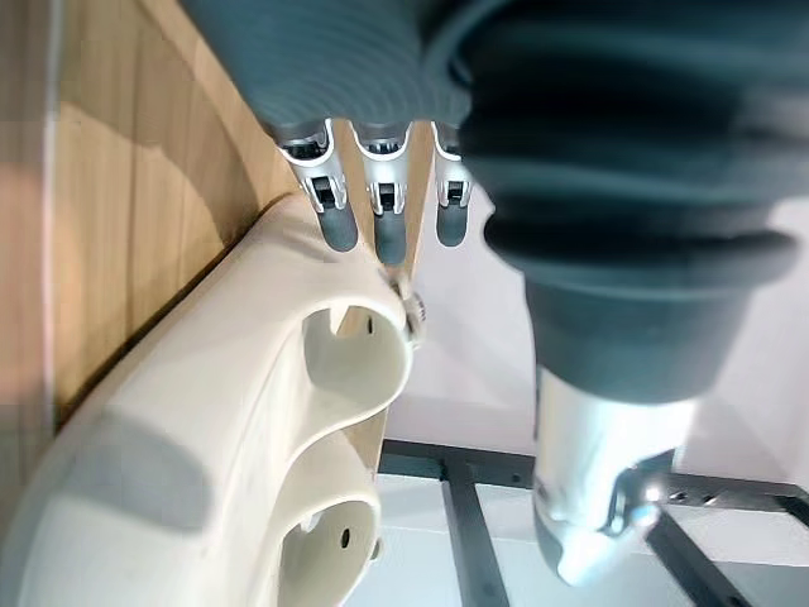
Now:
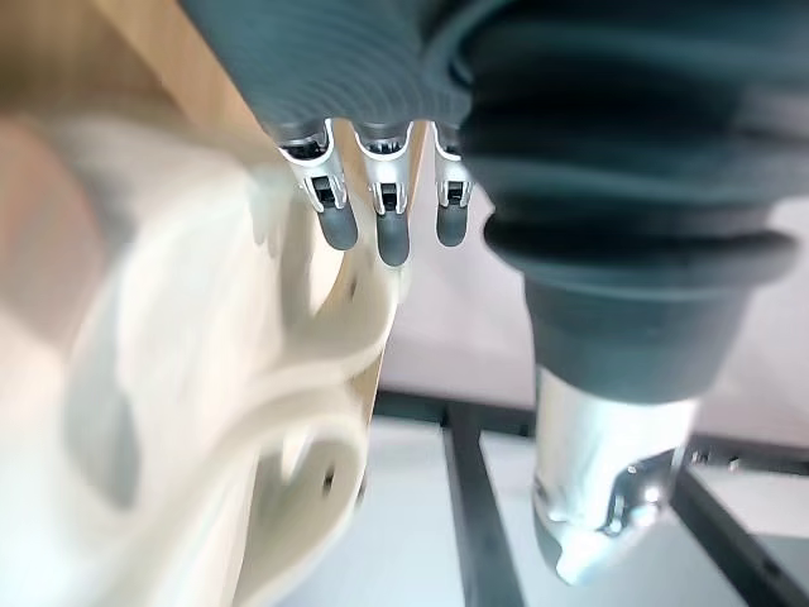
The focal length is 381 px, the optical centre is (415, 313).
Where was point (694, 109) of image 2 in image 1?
on the gripper
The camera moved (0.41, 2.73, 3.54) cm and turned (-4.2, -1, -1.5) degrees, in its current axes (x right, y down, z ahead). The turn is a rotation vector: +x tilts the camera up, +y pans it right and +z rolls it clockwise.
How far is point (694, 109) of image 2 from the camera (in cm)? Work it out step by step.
In image 1: it moves with the camera, so can't triangulate
Estimated depth: about 3.9 cm
